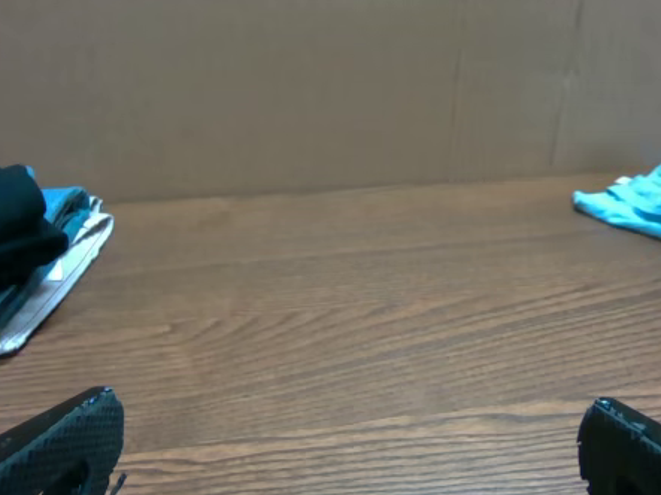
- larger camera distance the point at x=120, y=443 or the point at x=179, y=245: the point at x=179, y=245
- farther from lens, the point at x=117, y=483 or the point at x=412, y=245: the point at x=412, y=245
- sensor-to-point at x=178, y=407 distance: 32 cm
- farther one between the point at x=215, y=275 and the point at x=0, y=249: the point at x=215, y=275
